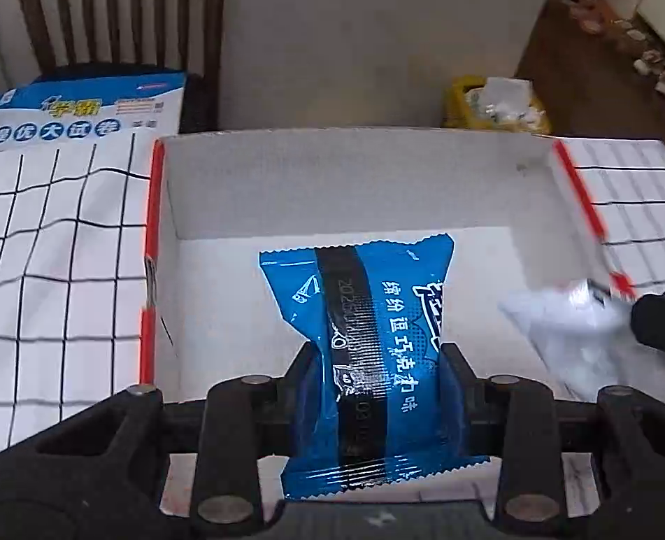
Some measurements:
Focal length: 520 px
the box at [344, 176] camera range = 350 millimetres
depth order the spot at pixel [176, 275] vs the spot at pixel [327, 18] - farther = the spot at pixel [327, 18]
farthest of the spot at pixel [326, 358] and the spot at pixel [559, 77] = the spot at pixel [559, 77]
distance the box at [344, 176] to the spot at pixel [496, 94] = 1005 millimetres
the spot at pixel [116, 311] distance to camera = 350 millimetres
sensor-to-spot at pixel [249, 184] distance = 344 millimetres
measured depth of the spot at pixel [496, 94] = 1197 millimetres
